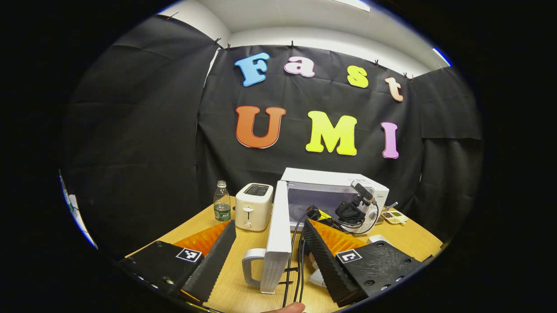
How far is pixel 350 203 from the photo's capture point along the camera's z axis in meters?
0.356

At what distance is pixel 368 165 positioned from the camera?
2.599 ft

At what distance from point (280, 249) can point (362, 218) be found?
33.1cm

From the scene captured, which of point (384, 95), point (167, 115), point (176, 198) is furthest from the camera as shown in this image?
point (384, 95)

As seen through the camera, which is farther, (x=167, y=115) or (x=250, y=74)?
(x=250, y=74)

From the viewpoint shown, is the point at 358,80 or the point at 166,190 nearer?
the point at 166,190

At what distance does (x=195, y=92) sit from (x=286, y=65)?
639mm

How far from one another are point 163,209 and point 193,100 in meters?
0.746

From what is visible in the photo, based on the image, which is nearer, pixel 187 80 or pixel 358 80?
pixel 187 80

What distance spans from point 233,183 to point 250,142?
30.1 centimetres

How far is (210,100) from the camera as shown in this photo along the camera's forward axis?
2.562ft

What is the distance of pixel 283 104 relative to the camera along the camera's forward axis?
0.828 m

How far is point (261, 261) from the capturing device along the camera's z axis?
300 mm

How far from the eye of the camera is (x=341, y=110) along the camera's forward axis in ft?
2.696

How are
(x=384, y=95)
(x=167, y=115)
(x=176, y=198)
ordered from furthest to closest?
(x=384, y=95) → (x=176, y=198) → (x=167, y=115)

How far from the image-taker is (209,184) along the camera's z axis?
825 mm

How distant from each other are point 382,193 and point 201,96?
1111mm

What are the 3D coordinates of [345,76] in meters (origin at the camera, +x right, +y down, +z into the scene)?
(0.491, -0.669, 0.804)

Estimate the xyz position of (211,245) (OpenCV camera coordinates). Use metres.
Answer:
(-0.052, 0.080, 0.083)

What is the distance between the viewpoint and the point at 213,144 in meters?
0.798

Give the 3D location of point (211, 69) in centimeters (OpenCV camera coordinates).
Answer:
(-46.6, -70.6, 75.5)

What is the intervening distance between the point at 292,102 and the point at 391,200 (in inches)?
41.30

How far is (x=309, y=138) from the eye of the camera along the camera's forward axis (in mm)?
826
